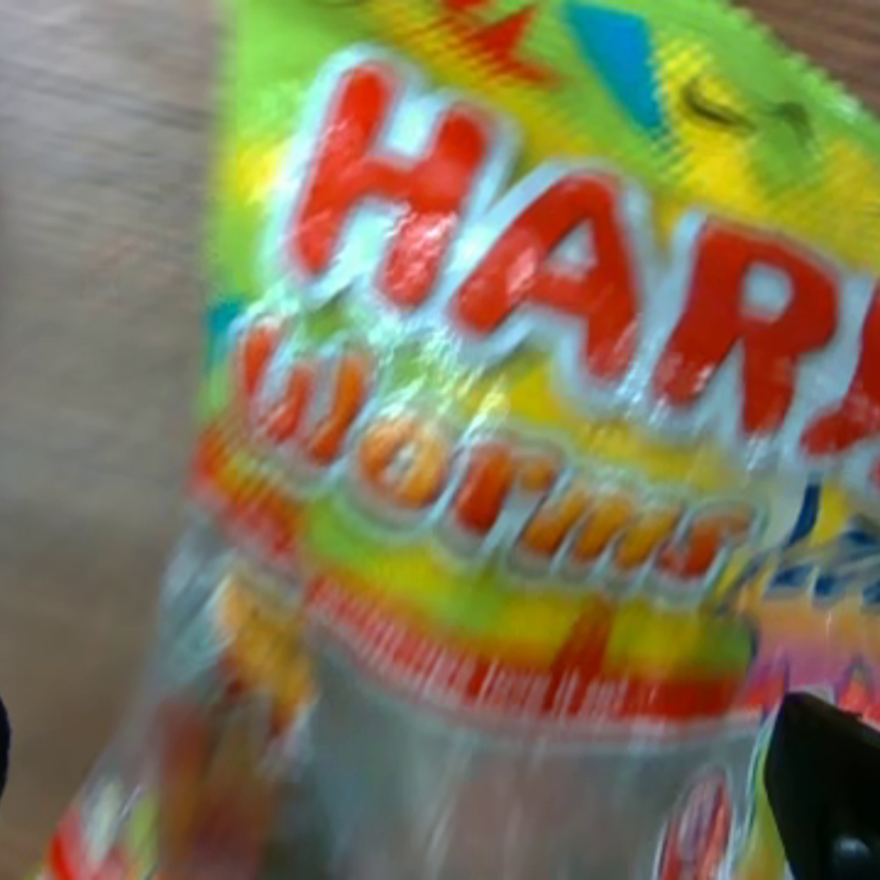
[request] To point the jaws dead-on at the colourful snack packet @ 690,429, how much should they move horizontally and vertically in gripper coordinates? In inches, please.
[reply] 1.3 inches to the right, 1.4 inches up.
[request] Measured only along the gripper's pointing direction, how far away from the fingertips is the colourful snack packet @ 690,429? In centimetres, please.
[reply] 0.9 centimetres.
